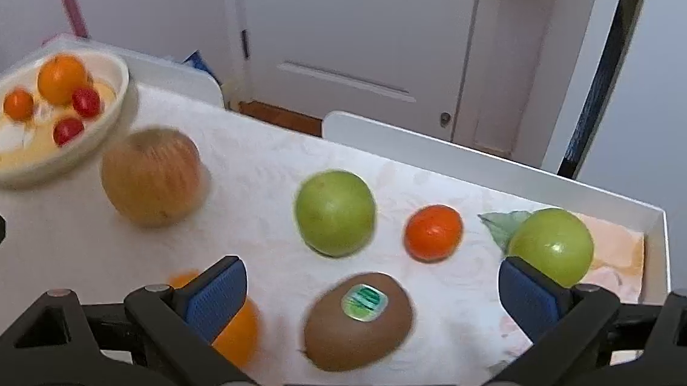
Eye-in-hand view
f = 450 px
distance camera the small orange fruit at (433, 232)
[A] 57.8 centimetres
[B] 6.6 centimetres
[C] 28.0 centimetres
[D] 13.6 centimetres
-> [C] 28.0 centimetres
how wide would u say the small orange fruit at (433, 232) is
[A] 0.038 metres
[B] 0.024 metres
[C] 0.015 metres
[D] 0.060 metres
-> [A] 0.038 metres
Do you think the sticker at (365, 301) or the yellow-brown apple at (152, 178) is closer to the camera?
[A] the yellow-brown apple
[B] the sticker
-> [B] the sticker
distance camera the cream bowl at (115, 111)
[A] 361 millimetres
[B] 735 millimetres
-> [A] 361 millimetres
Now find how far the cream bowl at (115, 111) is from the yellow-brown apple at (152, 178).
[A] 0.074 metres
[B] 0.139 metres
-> [B] 0.139 metres
